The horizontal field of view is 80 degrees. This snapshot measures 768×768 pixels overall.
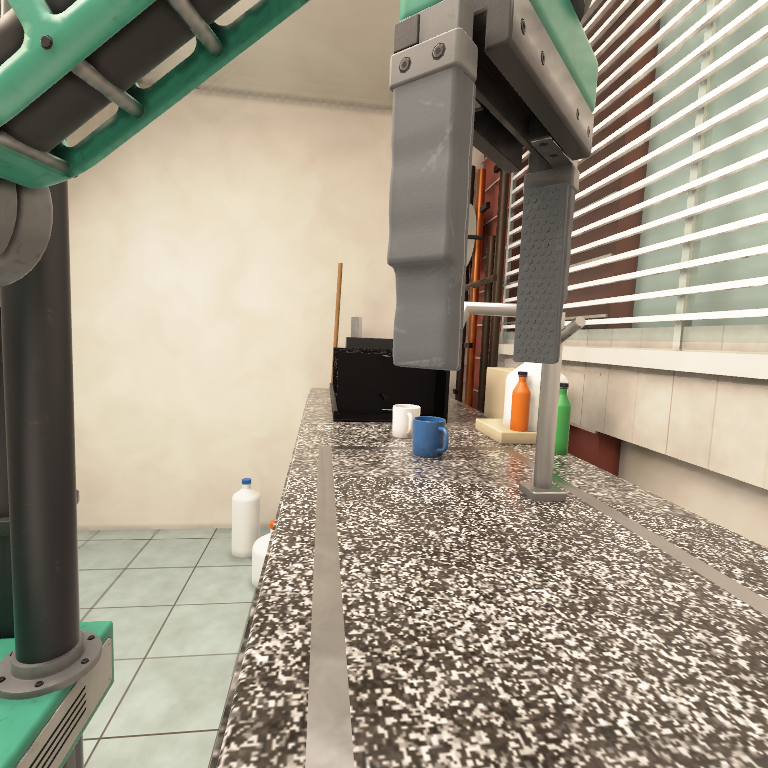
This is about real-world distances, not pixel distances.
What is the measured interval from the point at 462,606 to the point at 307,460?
648 millimetres

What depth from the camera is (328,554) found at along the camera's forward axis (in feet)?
2.063

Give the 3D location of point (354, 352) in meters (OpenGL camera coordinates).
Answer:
(-0.123, 0.132, -1.894)

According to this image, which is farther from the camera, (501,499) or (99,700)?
(501,499)

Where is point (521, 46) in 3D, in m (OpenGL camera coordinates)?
(0.047, 0.115, -0.154)

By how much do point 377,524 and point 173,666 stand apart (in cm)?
142.9

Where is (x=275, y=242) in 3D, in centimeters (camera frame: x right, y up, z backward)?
(-64.7, 84.3, -269.9)

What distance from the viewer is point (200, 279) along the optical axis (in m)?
2.664

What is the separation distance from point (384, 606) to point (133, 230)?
2.765 m

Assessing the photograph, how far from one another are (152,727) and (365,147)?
2865 mm

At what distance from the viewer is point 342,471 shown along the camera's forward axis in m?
1.022

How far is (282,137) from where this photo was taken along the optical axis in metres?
2.644

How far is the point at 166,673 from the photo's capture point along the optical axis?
5.296ft

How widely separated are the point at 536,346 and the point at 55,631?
1.662 feet

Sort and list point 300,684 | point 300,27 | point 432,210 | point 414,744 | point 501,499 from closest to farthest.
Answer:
point 432,210
point 414,744
point 300,684
point 501,499
point 300,27

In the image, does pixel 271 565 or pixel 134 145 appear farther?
pixel 134 145

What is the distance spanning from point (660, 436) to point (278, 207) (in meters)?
2.318

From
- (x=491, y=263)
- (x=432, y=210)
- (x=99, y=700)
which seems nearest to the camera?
(x=432, y=210)

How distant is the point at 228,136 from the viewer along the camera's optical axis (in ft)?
8.547

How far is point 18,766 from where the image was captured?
361 millimetres

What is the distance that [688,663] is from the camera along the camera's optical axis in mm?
438

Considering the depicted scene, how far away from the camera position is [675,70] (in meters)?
1.213

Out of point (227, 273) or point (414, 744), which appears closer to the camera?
point (414, 744)
